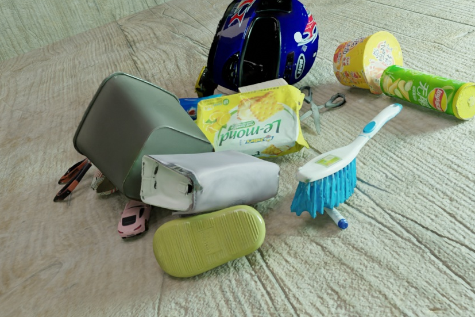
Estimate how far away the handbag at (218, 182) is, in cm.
90.0
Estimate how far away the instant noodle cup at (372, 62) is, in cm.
122.1
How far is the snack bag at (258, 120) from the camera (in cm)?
110.5
